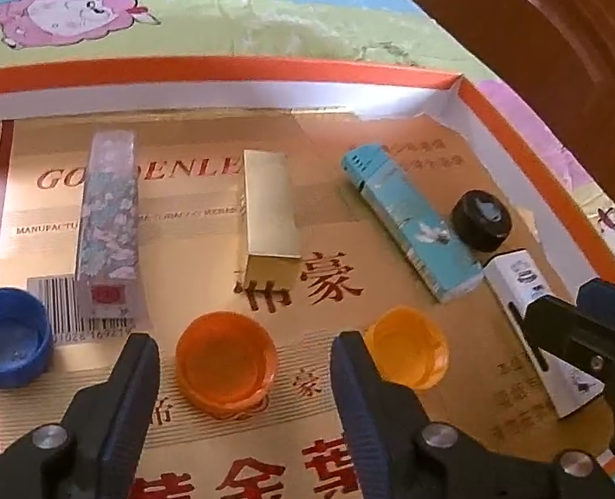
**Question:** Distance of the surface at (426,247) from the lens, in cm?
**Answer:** 19.0

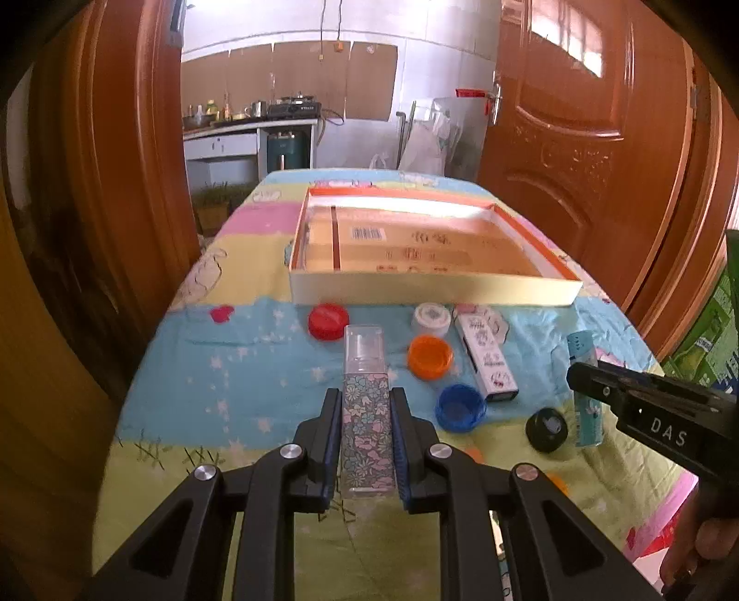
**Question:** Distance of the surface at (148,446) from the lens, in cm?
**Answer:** 11.8

